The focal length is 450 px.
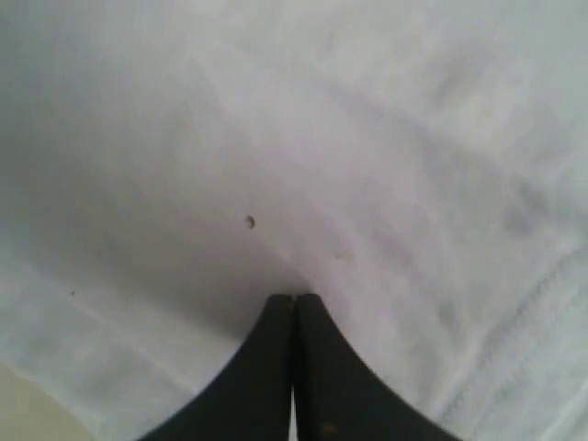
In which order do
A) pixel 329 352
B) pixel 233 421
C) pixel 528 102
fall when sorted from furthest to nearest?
pixel 528 102 > pixel 329 352 > pixel 233 421

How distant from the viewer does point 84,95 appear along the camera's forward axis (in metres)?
0.130

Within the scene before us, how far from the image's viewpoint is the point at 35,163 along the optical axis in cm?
13.1

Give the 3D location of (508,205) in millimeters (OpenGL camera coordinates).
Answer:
(53, -1, -113)

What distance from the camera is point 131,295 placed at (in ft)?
0.450

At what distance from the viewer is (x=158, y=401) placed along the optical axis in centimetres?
14.0

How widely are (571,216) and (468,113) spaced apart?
1.36 inches

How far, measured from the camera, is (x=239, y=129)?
0.417 feet

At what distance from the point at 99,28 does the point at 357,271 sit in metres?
0.100

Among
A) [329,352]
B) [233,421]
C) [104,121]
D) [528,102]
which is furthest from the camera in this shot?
[104,121]

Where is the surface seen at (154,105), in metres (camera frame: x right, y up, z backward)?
(-0.039, 0.028, -0.129)

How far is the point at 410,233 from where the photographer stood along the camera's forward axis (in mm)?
119

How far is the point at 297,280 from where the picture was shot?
0.416 ft

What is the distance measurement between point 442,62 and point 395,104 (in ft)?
0.049

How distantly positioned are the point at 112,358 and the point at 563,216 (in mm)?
134

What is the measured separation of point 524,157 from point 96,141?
11.4 centimetres

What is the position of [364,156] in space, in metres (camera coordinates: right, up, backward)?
(0.019, 0.012, -0.120)

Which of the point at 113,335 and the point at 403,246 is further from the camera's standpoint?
the point at 113,335

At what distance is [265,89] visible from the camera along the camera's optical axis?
0.125 m

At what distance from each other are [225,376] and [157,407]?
76mm

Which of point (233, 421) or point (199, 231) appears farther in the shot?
point (199, 231)

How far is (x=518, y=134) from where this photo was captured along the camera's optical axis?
0.111 metres

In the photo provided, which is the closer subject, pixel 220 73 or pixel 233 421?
pixel 233 421
